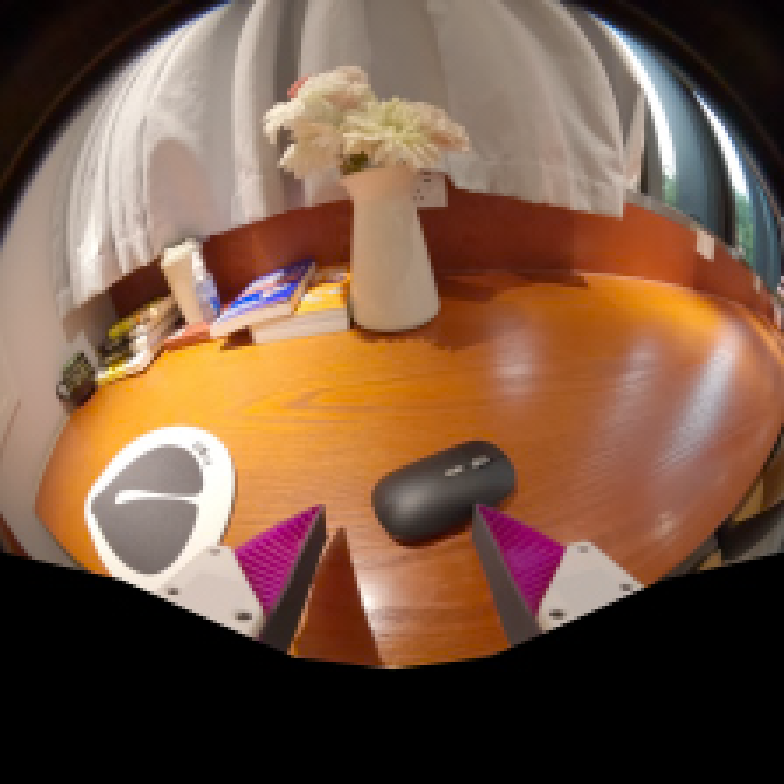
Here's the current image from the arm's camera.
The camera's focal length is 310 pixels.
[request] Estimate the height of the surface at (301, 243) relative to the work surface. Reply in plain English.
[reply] It's 10.1 cm up.
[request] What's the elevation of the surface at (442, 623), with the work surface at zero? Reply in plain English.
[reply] Its height is 0.0 cm.
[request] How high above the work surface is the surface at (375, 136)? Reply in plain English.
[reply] It's 25.2 cm up.
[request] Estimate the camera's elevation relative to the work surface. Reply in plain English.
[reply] It's 20.3 cm up.
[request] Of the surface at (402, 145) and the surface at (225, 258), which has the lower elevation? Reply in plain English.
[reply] The surface at (225, 258) is lower.
